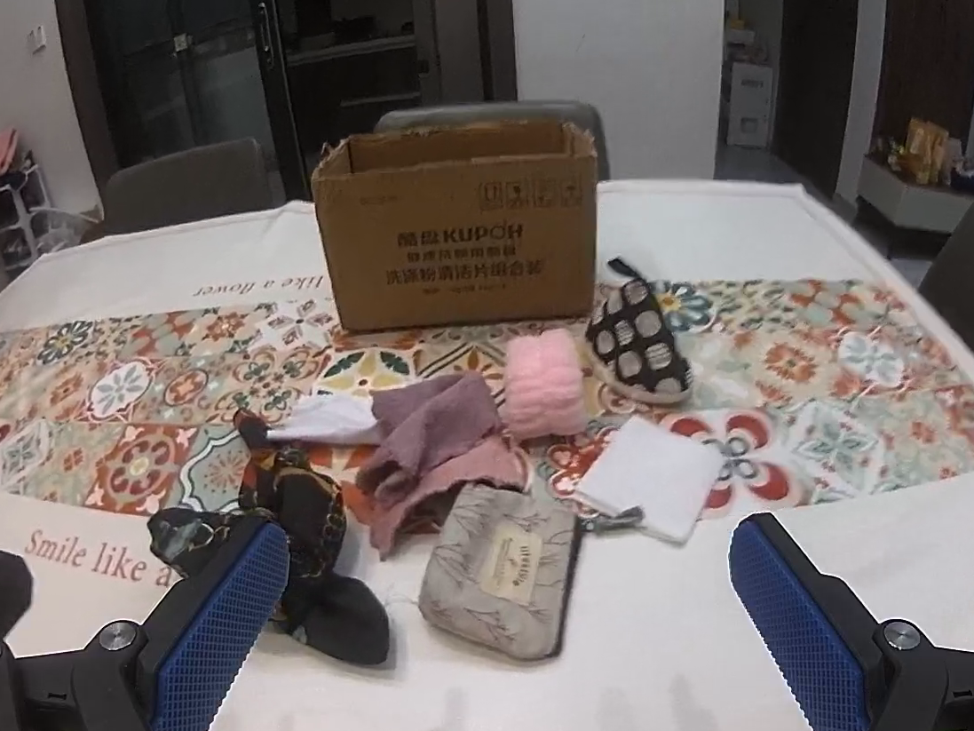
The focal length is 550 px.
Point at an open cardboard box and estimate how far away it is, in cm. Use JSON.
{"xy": [461, 233], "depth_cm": 44.0}
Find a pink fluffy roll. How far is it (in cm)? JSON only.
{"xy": [542, 385], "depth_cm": 35.7}
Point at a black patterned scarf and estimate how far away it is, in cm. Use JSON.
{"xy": [296, 512], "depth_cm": 28.8}
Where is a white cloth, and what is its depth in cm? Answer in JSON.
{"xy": [332, 419], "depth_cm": 39.4}
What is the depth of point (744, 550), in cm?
10.4
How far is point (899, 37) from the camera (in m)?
1.731
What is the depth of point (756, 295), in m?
0.520
